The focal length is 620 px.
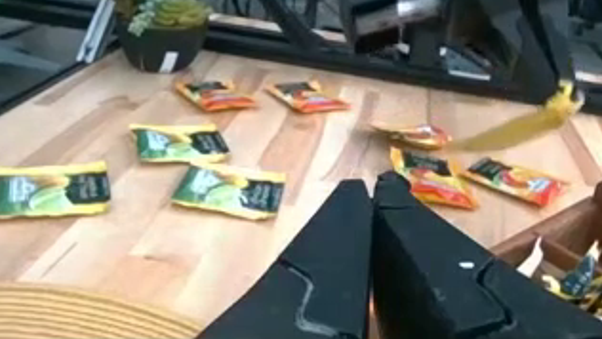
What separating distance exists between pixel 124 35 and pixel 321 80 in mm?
226

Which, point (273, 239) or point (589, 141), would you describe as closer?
point (273, 239)

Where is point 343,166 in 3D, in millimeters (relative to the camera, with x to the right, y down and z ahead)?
(37, -3, 532)

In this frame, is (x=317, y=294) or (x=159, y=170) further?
(x=159, y=170)

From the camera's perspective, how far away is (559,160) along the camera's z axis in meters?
0.59

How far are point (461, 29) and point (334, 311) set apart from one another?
0.29 m

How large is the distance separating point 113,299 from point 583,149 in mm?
483

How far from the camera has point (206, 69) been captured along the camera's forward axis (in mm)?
714

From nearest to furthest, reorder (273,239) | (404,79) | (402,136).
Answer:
(273,239) < (402,136) < (404,79)

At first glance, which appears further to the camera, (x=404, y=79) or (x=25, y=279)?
(x=404, y=79)

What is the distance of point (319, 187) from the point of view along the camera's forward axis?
1.618 ft

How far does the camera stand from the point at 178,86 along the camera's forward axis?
2.110 feet

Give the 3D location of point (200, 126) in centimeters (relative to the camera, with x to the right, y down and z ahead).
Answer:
(-9.0, -4.0, 56.4)

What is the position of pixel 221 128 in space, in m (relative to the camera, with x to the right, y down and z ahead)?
(-0.072, -0.039, 0.572)

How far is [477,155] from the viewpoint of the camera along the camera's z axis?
0.58 metres

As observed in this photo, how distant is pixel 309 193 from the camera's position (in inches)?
19.12

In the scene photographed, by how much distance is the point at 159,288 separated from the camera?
36.8 centimetres

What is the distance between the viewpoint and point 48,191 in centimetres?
43.6

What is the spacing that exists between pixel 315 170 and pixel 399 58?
0.975 feet

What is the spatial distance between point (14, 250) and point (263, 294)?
1.174 ft

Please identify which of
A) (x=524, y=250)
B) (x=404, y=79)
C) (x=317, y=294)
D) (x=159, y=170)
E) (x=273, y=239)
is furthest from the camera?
(x=404, y=79)

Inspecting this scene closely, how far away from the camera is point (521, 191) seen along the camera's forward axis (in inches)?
20.29

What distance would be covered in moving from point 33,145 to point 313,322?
1.606ft
